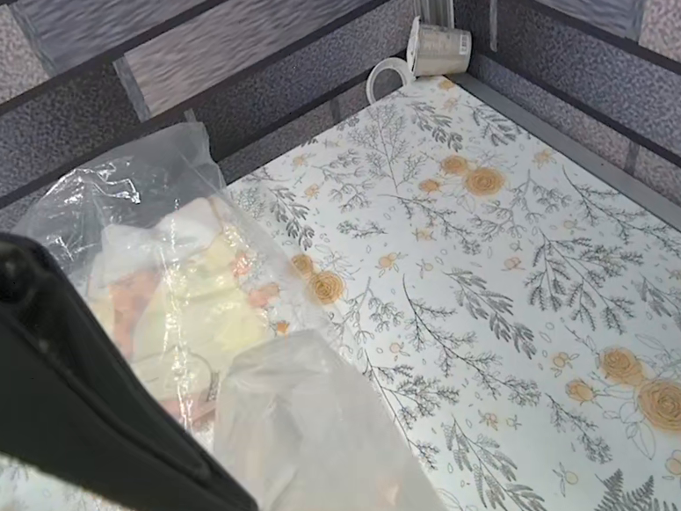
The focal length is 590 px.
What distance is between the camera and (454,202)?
63.6 cm

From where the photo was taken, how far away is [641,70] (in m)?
0.574

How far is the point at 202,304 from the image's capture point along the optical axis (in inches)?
23.54

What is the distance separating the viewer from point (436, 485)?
0.458 meters

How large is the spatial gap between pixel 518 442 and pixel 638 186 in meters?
0.289

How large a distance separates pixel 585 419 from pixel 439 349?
0.118 m

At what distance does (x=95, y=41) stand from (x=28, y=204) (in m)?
0.197

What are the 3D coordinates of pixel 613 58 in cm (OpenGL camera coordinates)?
(25.9, 17.9, -59.6)

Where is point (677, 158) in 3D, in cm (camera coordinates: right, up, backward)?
(31.1, 8.7, -59.3)

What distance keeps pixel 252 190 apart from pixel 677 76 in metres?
0.434

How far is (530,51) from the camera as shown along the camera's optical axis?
0.685 meters

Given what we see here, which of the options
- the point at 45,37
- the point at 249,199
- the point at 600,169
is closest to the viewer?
the point at 45,37

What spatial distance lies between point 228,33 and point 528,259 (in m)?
0.394

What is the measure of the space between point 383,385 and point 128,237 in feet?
1.021

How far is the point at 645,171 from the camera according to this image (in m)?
0.628

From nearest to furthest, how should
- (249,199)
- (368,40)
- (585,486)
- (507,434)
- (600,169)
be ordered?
(585,486)
(507,434)
(600,169)
(249,199)
(368,40)

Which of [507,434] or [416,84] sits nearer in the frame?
[507,434]

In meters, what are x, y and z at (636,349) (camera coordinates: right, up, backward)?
(0.229, -0.067, -0.502)

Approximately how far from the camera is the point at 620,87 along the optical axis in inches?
23.88

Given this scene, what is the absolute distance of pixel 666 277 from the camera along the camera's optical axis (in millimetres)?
539

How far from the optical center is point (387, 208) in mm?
648

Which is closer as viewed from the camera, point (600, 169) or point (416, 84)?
point (600, 169)

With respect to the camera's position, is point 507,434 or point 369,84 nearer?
point 507,434
